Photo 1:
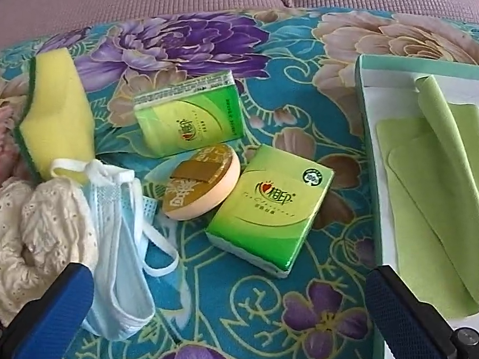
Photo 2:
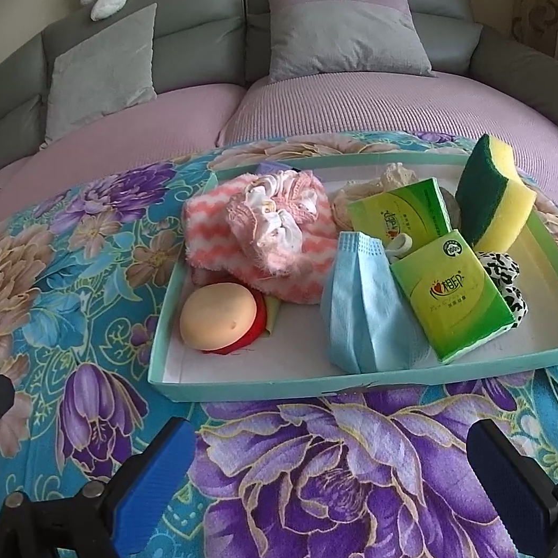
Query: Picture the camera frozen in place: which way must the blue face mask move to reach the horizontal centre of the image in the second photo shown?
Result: left
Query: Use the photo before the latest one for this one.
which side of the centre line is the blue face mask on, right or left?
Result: left
